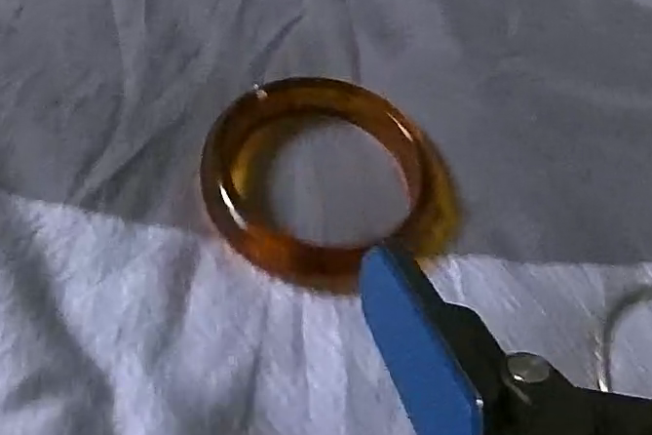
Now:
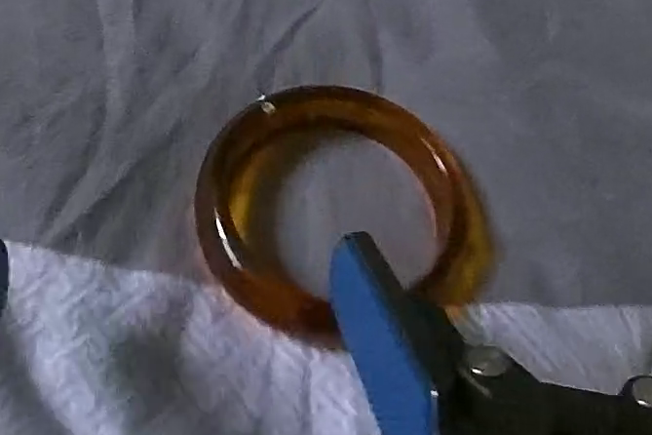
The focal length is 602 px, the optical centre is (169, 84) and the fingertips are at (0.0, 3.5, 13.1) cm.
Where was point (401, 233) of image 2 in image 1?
[376, 198]
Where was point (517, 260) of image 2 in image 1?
[483, 223]
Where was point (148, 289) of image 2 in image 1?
[162, 240]
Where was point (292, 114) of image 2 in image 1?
[282, 102]
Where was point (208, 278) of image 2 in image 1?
[213, 233]
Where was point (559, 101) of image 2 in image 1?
[522, 91]
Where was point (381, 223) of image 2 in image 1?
[359, 189]
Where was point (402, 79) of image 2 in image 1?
[377, 72]
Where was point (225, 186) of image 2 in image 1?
[226, 159]
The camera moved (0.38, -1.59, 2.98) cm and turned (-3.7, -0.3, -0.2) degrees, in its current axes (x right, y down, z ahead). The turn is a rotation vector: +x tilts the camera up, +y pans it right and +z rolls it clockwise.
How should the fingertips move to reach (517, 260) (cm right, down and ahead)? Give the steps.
Same point in image 1: (483, 223)
Lens distortion: too large to triangulate
Depth by eye: about 14.3 cm
Right of the camera: about 9.8 cm
Down from the camera: about 4.9 cm
From the fingertips = (right, down, depth) - fingertips = (9.8, 4.9, 14.3) - (0.0, 3.5, 13.1) = (9.8, 1.4, 1.2) cm
Between the fingers? no
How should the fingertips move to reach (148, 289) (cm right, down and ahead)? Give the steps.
Same point in image 1: (162, 240)
Lens distortion: small
Corrected for the turn = (162, 240) rotated by (3.7, 0.3, 0.2) degrees = (165, 199)
Disparity in y = 199 - 289 = -90 px
Pixels from centre = 199 - 84 = 115 px
Depth = (focal length * move down - pixels from centre * move ahead) / disparity = (602 * (-1.59) - 115 * 2.98) / (-90) = (-957.18 - 342.7) / (-90) = -1299.88 / (-90) = 14.4 cm
Right of the camera: about -0.5 cm
Down from the camera: about 5.1 cm
From the fingertips = (right, down, depth) - fingertips = (-0.5, 5.1, 14.4) - (0.0, 3.5, 13.1) = (-0.5, 1.6, 1.3) cm
Between the fingers? no
